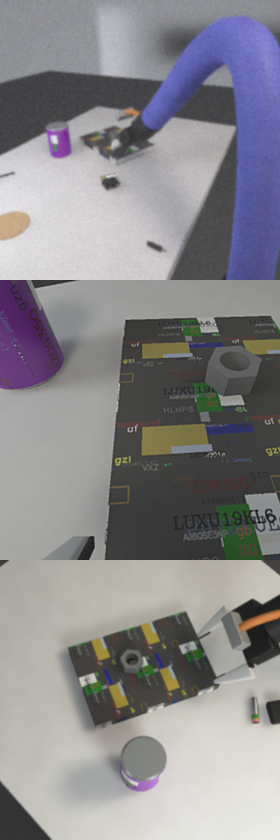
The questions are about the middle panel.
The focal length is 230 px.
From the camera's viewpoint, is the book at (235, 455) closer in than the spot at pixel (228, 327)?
Yes.
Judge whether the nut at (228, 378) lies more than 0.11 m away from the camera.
Yes.
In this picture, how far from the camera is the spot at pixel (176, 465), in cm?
Its depth is about 14.7 cm.
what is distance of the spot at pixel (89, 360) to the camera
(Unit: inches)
That's 10.1 in.
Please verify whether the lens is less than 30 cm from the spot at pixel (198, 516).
Yes.
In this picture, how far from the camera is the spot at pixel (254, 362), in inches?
About 6.7 in from the camera.
